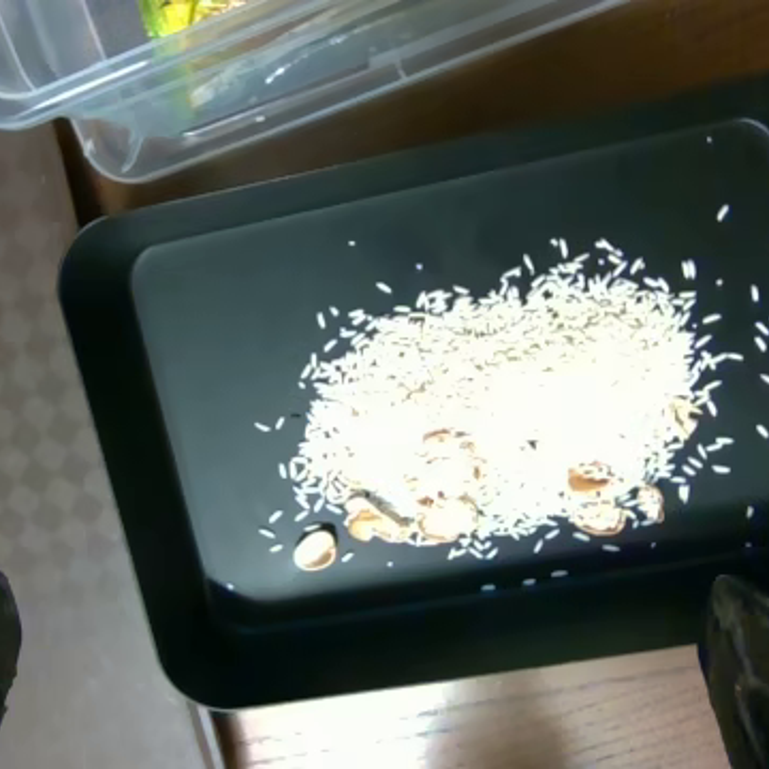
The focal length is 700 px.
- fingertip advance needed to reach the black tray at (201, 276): 19 cm.
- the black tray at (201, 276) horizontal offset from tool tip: Left 6 cm.
